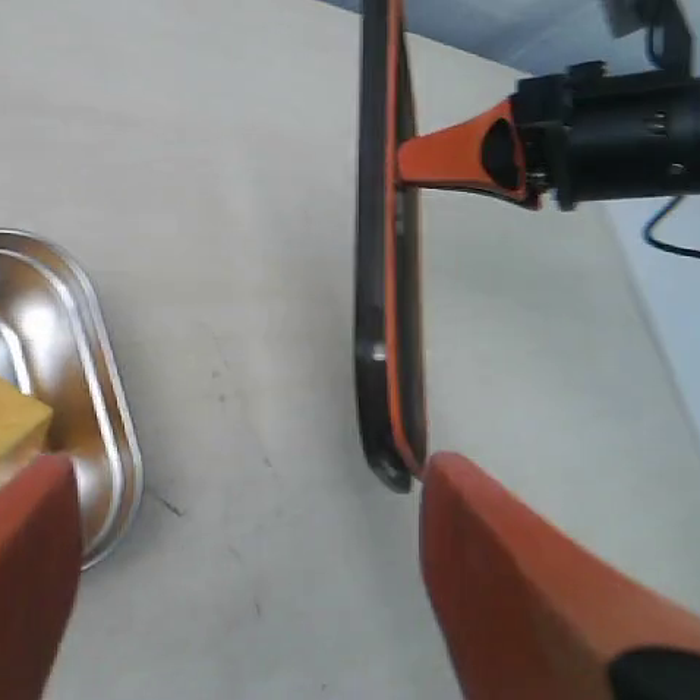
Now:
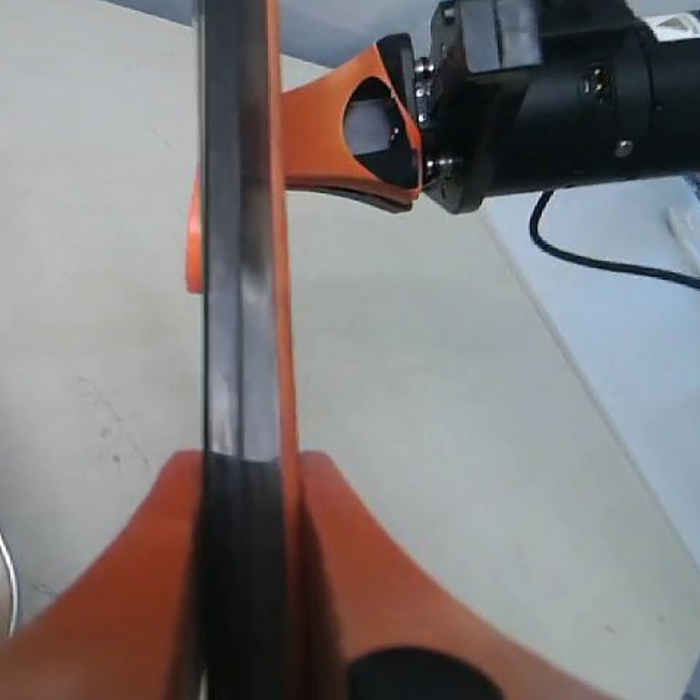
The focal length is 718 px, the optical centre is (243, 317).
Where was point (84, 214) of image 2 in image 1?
[219, 183]
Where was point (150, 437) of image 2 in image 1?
[252, 385]
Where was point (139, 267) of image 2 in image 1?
[261, 235]
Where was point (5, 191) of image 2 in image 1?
[156, 156]
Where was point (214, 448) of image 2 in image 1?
moved
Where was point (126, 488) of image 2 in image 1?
[227, 424]
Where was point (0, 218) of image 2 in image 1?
[150, 180]
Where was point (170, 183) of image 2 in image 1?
[298, 161]
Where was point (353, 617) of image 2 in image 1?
on the gripper
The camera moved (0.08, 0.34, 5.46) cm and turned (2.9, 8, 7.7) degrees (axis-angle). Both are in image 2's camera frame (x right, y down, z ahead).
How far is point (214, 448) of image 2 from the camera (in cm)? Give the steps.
Match in image 1: it moved, so can't triangulate
Depth by eye ≈ 9.1 cm
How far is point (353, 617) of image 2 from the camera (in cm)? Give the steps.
Match in image 1: it moves with the camera, so can't triangulate
Depth by eye ≈ 7.1 cm
